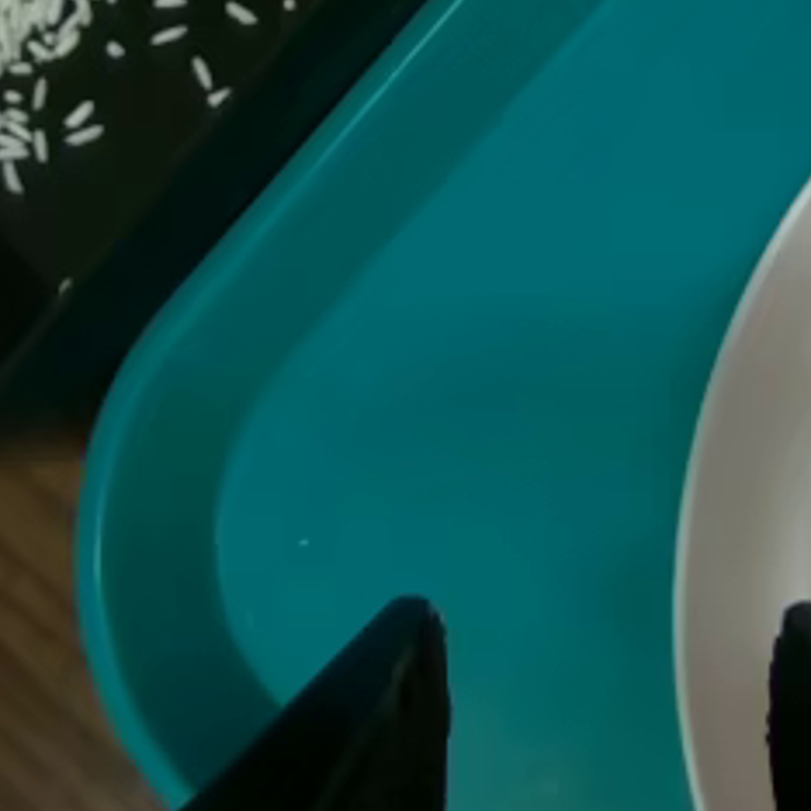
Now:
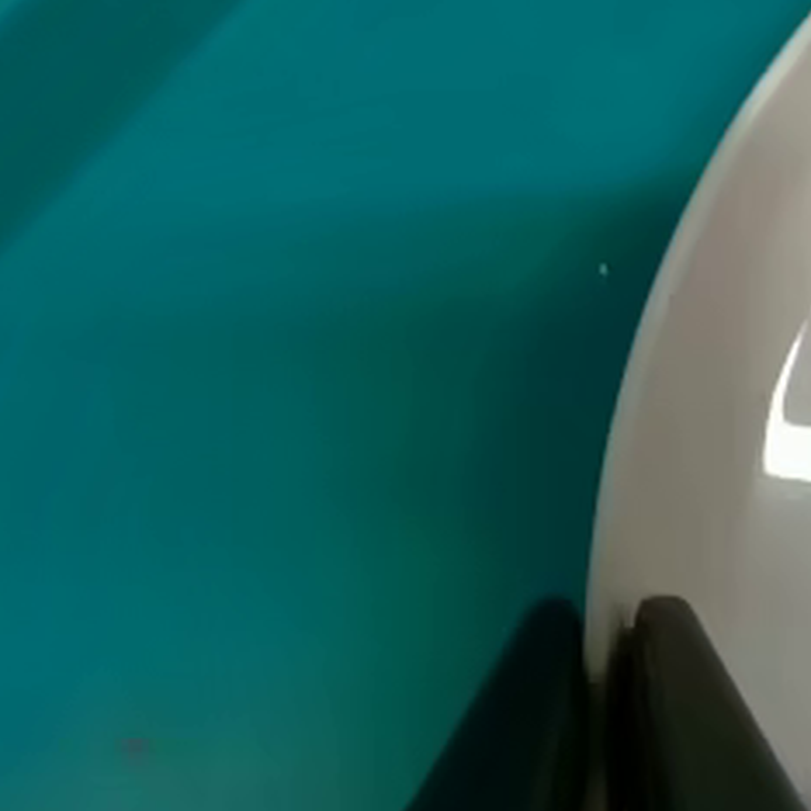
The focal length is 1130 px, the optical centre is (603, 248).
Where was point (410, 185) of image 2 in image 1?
[627, 241]
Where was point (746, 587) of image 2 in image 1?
out of view
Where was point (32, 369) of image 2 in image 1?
[370, 374]
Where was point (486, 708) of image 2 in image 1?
on the gripper
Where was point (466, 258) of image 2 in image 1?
[668, 294]
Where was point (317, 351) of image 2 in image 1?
[563, 361]
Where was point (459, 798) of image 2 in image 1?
on the gripper
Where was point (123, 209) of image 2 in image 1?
[428, 262]
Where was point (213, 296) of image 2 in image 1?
[490, 322]
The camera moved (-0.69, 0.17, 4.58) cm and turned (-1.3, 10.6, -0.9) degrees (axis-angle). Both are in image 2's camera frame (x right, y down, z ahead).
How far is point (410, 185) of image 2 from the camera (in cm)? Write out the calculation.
Same point in image 1: (627, 241)
Lens distortion: small
Corrected for the turn = (627, 241) rotated by (1.3, -10.6, 0.9) degrees = (417, 214)
Disparity in y = 214 - 185 = 29 px
Pixels from centre = 214 - 248 = -34 px
Depth = (focal length * move down - pixels from centre * move ahead) / disparity = (1130 * 0.17 - (-34) * 4.58) / 29 = (192.1 - (-155.72)) / 29 = 347.82 / 29 = 12.0 cm
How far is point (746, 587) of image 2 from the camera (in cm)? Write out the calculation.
Same point in image 1: out of view, so can't triangulate
Depth ~ 11.3 cm
